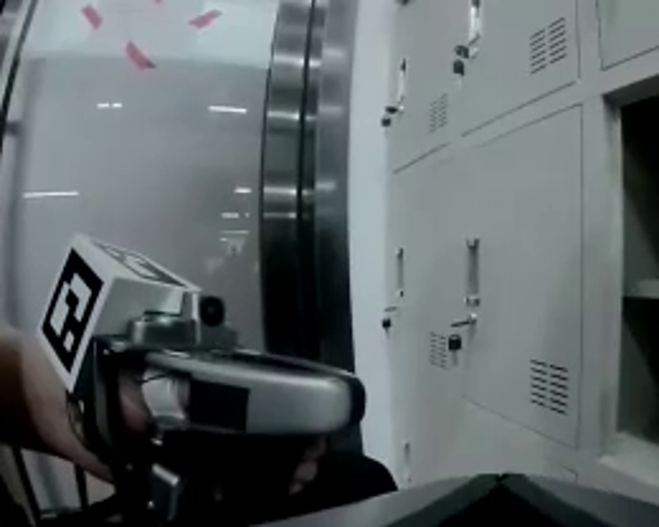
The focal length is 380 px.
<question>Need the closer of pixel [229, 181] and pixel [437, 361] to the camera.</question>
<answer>pixel [437, 361]</answer>
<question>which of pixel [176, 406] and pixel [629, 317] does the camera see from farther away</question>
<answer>pixel [629, 317]</answer>
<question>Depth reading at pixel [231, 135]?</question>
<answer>about 38.9 in</answer>
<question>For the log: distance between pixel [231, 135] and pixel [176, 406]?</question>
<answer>about 35.5 in</answer>
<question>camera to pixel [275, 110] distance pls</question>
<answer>about 39.1 in</answer>
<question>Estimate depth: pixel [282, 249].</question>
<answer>about 38.0 in</answer>
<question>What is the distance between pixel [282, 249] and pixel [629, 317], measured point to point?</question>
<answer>about 30.5 in</answer>
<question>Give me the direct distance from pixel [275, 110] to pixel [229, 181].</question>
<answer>about 8.0 in</answer>
